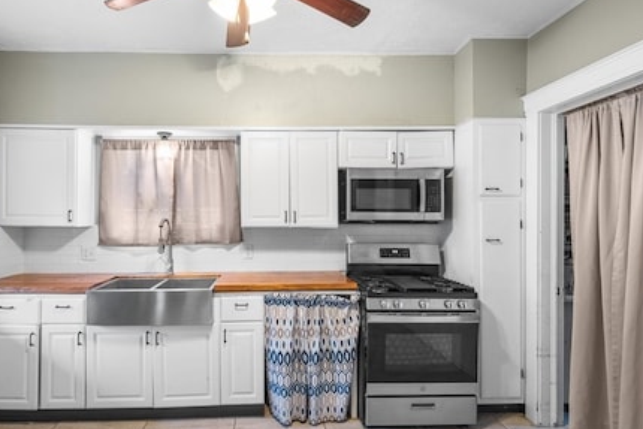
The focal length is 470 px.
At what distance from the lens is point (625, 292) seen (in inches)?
101

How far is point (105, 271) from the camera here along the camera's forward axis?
3.50 m

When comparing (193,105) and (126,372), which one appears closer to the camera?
(126,372)

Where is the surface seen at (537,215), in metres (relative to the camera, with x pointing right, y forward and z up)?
(1.37, 3.16, -0.01)

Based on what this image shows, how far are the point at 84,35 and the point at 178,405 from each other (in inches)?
101

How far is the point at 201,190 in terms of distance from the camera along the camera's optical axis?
11.8 feet

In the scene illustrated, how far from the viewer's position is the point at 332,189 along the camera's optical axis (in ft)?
11.3

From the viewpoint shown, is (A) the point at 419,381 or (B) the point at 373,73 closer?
(A) the point at 419,381

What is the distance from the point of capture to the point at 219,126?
3462 millimetres

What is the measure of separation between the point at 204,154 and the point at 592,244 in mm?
2643

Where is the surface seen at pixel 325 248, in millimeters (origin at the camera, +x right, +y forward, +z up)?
(19, 3714, -275)

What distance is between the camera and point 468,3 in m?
2.84

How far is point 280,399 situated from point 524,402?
1.66 m

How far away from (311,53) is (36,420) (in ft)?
10.5

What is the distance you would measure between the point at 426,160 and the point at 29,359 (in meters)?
3.03

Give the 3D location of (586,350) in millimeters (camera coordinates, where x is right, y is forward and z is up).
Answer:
(1535, 2880, -799)

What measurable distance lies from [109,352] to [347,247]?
1.82m

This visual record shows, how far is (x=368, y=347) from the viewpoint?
9.82 feet

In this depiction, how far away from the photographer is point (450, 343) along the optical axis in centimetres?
304

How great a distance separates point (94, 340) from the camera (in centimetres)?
289
